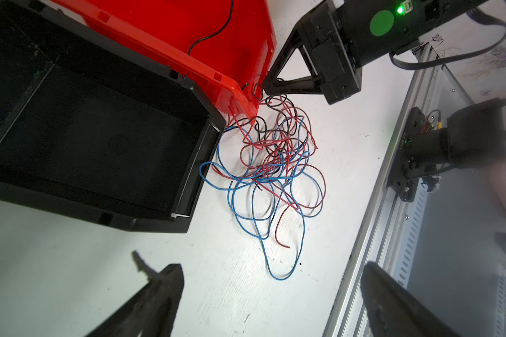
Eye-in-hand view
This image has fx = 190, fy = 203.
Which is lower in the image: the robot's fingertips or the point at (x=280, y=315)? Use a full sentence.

The point at (x=280, y=315) is lower in the image.

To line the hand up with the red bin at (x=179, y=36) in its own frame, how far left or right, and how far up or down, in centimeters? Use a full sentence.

To center the red bin at (x=179, y=36) on the tool axis, the gripper moves 11.7 cm left and 11.0 cm up.

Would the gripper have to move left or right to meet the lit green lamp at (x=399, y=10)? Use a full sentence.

In the photo, the lit green lamp at (x=399, y=10) is found to the right of the gripper.

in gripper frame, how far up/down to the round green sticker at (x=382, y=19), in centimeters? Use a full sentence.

The TCP, moving up or down in the gripper's own frame to center on the round green sticker at (x=382, y=19), needs to go 11.3 cm up.

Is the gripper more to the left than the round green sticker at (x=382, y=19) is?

yes

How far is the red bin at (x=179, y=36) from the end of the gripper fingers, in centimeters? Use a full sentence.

The gap from the gripper tips to the red bin at (x=179, y=36) is around 27.2 cm.

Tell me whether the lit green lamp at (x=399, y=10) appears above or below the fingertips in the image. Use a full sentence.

In the image, the lit green lamp at (x=399, y=10) is above the fingertips.

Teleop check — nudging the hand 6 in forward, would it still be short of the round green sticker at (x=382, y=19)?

no

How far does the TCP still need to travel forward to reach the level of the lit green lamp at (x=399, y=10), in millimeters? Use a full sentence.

To be level with the lit green lamp at (x=399, y=10), the gripper must still advance 111 mm.

